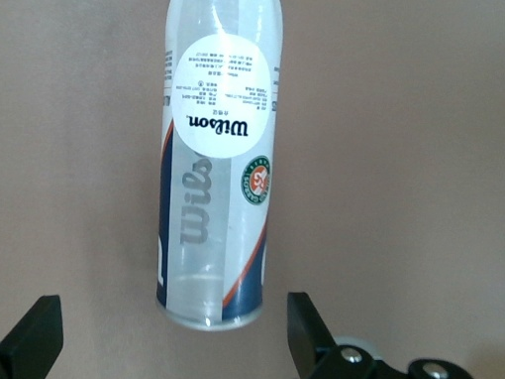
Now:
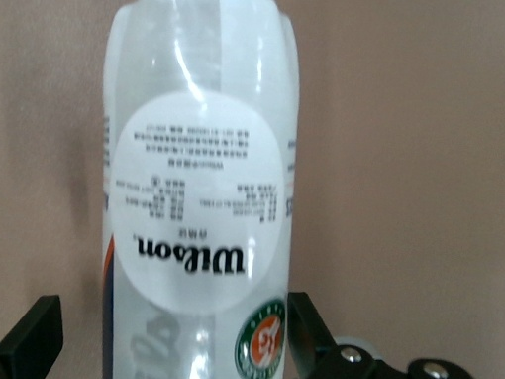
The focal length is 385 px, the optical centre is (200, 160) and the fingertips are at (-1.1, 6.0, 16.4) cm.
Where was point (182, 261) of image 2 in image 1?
[214, 127]
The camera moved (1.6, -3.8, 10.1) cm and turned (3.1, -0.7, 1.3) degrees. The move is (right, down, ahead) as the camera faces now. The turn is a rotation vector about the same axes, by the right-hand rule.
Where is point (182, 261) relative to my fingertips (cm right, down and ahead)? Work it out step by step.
Match in image 1: (214, 127)
Lens distortion: small
With the camera's turn undone = (214, 127) rotated by (-3.1, 0.7, -1.3) degrees = (218, 148)
Shift in y = 148 − 261 = -113 px
Pixels from centre = 148 − 160 = -12 px
Depth = (focal length × move down − pixels from centre × move ahead) ÷ shift = (385 × (-3.8) − (-12) × 10.1) ÷ (-113) = (-1463 − (-121.2)) ÷ (-113) = -1341.8 ÷ (-113) = 11.9 cm
Right of the camera = (x − centre x) × depth ÷ focal length = (182 − 200) × 11.9 ÷ 385 = -0.6 cm
Down from the camera = (y − centre y) × depth ÷ focal length = (261 − 160) × 11.9 ÷ 385 = 3.1 cm
Offset = (right, down, depth) − fingertips = (-0.6, 3.1, 11.9) − (-1.1, 6.0, 16.4) = (0.5, -2.9, -4.5) cm
Between the fingers? no
